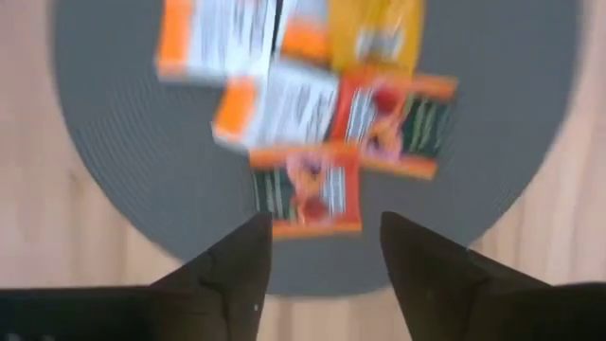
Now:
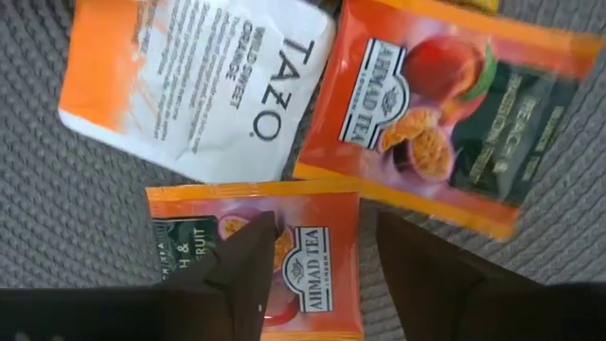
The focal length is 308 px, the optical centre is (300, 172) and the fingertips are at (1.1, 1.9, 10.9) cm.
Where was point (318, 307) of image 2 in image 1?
[338, 209]
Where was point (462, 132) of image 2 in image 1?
[402, 128]
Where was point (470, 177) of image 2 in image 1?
[409, 150]
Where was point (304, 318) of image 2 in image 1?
[331, 216]
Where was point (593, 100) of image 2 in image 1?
[460, 109]
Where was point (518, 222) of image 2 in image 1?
[437, 169]
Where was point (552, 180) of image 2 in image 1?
[449, 146]
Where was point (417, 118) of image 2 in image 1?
[380, 124]
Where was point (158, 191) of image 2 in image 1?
[256, 152]
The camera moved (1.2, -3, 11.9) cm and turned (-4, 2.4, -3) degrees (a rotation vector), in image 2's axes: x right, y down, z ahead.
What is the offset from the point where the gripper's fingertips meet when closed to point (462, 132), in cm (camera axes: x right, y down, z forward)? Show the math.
Match in image 1: (402, 128)
Lens distortion: small
Without the rotation = (402, 128) rotated by (4, -2.4, 3) degrees = (392, 112)
Parallax in x = 392 - 462 = -70 px
Pixels from centre = 392 - 300 = 92 px
Depth = (focal length * move right - pixels from centre * move ahead) / parallax = (308 * 1.2 - 92 * 11.9) / (-70) = (369.6 - 1094.8) / (-70) = -725.2 / (-70) = 10.4 cm
Right of the camera = (x - centre x) * depth / focal length = (462 - 300) * 10.4 / 308 = 5.5 cm
Down from the camera = (y - centre y) * depth / focal length = (132 - 172) * 10.4 / 308 = -1.4 cm
Offset = (right, down, depth) - fingertips = (5.5, -1.4, 10.4) - (1.1, 1.9, 10.9) = (4.4, -3.3, -0.5) cm
Is that point where the fingertips would close? no
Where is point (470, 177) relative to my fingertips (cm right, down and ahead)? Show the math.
Match in image 1: (409, 150)
Lens distortion: small
Without the rotation = (409, 150) rotated by (4, -2.4, 3) degrees = (397, 134)
Parallax in x = 397 - 470 = -73 px
Pixels from centre = 397 - 300 = 97 px
Depth = (focal length * move right - pixels from centre * move ahead) / parallax = (308 * 1.2 - 97 * 11.9) / (-73) = (369.6 - 1154.3) / (-73) = -784.7 / (-73) = 10.7 cm
Right of the camera = (x - centre x) * depth / focal length = (470 - 300) * 10.7 / 308 = 5.9 cm
Down from the camera = (y - centre y) * depth / focal length = (177 - 172) * 10.7 / 308 = 0.2 cm
Offset = (right, down, depth) - fingertips = (5.9, 0.2, 10.7) - (1.1, 1.9, 10.9) = (4.8, -1.7, -0.2) cm
Is that point where the fingertips would close? maybe
